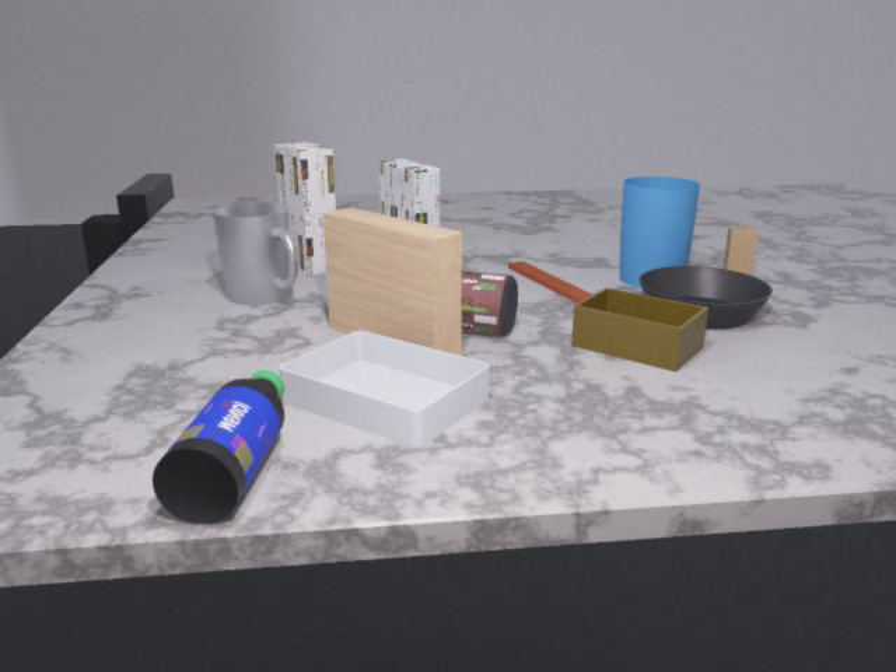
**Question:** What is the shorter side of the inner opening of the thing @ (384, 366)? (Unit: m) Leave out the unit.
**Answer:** 0.11

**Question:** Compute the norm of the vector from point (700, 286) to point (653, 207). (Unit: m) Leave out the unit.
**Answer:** 0.11

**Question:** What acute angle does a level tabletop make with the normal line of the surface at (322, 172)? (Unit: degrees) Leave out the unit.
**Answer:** 0

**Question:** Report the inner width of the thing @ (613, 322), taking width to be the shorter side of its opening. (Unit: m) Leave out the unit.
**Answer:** 0.07

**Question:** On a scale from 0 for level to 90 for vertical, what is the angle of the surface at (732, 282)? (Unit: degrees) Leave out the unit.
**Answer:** 63

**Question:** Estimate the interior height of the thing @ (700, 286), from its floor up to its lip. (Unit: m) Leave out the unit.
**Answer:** 0.03

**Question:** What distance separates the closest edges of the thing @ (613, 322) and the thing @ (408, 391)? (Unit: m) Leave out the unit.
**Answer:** 0.15

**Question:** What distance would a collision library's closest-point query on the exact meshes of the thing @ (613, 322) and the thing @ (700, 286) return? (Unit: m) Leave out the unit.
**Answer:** 0.03

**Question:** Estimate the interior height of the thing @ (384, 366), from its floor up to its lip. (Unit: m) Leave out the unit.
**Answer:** 0.03

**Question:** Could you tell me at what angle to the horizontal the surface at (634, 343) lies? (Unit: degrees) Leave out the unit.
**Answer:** 90

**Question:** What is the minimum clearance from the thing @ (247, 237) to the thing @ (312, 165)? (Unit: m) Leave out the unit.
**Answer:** 0.04

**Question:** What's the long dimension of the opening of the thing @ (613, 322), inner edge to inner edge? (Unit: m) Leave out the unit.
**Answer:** 0.11

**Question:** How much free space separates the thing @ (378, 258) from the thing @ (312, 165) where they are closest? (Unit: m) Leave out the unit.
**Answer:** 0.18

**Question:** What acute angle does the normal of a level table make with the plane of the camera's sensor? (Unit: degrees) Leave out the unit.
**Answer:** 21

